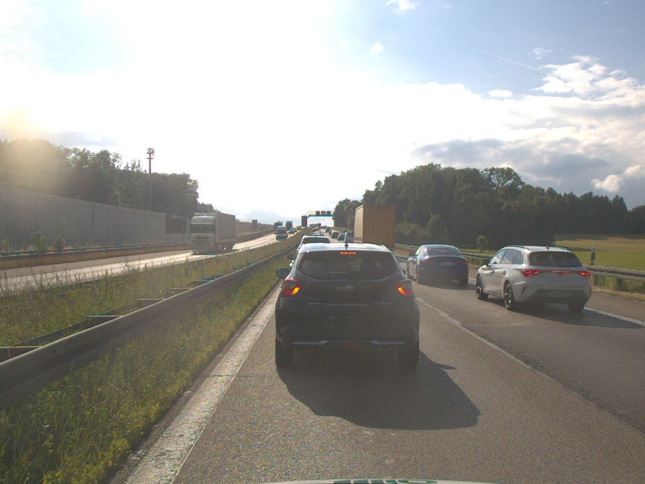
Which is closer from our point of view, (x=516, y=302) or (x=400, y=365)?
(x=400, y=365)

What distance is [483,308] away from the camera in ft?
49.3

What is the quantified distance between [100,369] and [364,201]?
45120mm

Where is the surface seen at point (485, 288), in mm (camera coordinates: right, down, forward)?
(4301, 1184, 17013)

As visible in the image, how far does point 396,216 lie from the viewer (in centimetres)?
5085

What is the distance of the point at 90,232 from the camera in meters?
72.6

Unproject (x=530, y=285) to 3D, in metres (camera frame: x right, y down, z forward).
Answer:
(4.51, 0.90, 13.92)

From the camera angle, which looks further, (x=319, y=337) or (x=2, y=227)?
(x=2, y=227)

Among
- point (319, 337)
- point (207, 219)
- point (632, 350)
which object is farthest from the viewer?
point (207, 219)

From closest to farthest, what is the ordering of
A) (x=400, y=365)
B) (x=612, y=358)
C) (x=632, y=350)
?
(x=400, y=365) → (x=612, y=358) → (x=632, y=350)

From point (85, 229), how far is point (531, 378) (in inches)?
2743

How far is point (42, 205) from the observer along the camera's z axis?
60079 millimetres

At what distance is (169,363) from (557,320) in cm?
846

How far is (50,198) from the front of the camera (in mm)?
61692

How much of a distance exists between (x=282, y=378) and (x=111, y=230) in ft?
252

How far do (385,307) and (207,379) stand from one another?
7.01 ft

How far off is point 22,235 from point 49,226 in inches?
220

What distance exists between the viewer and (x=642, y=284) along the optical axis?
1989cm

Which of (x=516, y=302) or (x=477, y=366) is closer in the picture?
(x=477, y=366)

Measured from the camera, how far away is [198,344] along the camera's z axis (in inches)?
346

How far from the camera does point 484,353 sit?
890 cm

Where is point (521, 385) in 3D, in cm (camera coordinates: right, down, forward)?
(214, 147, 693)

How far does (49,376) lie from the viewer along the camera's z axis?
4828 mm
